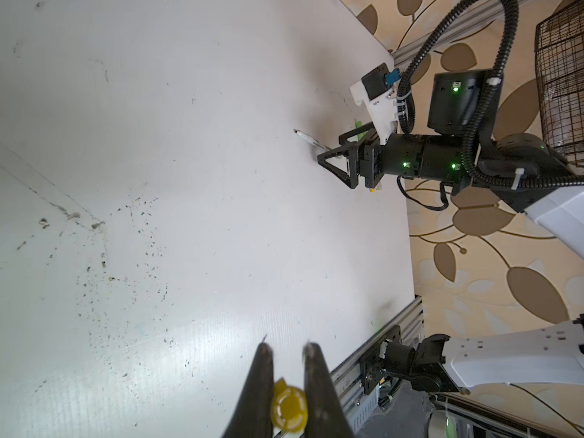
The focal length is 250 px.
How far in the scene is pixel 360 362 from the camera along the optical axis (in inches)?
19.39

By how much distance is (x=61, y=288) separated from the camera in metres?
0.19

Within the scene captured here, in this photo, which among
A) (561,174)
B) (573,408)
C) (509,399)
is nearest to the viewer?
(561,174)

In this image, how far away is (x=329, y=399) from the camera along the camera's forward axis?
0.07 meters

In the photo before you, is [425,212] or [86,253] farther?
[425,212]

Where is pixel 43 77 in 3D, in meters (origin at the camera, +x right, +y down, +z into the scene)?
(-0.197, -0.105, 0.191)

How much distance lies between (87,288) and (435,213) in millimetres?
839

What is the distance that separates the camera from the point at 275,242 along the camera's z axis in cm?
35.6

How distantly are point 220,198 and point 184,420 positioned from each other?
0.22 metres

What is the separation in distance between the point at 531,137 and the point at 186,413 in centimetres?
46.5

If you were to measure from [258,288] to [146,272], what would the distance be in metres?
0.14

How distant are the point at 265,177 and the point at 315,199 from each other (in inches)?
4.53

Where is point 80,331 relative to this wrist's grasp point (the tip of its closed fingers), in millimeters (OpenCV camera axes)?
(-171, 34, 102)

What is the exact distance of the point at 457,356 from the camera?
425 mm

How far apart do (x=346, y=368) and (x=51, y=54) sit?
0.55 m

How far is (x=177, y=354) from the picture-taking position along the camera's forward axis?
0.25m

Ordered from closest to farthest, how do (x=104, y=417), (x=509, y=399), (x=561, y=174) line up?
(x=104, y=417), (x=561, y=174), (x=509, y=399)

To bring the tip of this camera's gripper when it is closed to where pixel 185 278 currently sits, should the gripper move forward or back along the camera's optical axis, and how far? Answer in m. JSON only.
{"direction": "forward", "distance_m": 0.165}

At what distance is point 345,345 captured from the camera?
0.47m

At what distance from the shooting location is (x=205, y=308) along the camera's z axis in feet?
0.90

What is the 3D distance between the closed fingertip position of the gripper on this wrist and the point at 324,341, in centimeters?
36.3

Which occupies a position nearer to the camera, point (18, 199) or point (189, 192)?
point (18, 199)

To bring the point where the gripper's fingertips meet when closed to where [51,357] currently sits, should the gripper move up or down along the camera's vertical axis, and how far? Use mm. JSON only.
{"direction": "down", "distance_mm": 48}

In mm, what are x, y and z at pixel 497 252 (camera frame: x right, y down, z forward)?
(556, 85, 666)

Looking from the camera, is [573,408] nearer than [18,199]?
No

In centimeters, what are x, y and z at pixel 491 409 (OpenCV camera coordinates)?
(55.9, 49.8, 68.9)

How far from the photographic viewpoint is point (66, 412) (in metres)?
0.19
